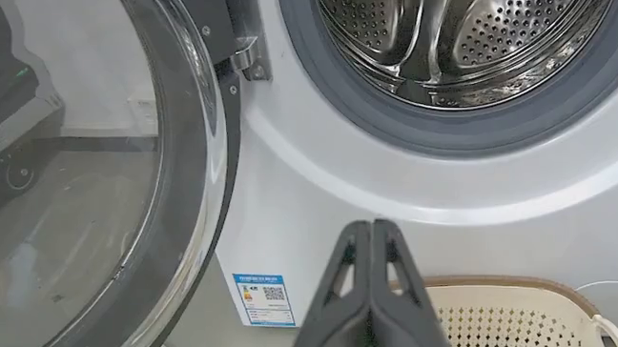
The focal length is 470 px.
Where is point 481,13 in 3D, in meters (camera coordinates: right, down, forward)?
(0.265, -0.248, 0.708)

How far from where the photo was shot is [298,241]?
0.576 m

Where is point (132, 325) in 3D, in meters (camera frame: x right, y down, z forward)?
(-0.114, 0.099, 0.317)

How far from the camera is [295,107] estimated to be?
49.4 centimetres

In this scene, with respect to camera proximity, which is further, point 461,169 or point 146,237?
point 461,169

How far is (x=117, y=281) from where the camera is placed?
36.6 cm

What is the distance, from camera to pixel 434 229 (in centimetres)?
52.1

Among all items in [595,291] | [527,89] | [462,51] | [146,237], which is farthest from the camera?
[462,51]

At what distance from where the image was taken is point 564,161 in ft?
1.502

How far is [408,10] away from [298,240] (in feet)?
1.415

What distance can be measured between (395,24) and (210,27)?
1.485 feet

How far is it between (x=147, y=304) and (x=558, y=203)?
40.7 centimetres

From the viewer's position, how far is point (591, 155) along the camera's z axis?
44.6cm

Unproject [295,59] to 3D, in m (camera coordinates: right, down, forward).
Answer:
(-0.012, -0.109, 0.466)

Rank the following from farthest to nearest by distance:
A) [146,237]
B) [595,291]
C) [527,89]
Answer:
[595,291], [527,89], [146,237]

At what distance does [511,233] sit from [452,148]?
0.124 m

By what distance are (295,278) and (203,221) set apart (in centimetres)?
30.9

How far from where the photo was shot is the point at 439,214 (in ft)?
1.702

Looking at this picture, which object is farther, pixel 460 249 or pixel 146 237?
pixel 460 249

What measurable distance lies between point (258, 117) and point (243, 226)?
0.145 metres

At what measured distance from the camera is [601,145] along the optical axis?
437 mm

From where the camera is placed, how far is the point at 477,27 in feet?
2.369

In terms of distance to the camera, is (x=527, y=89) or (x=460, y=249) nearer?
(x=527, y=89)
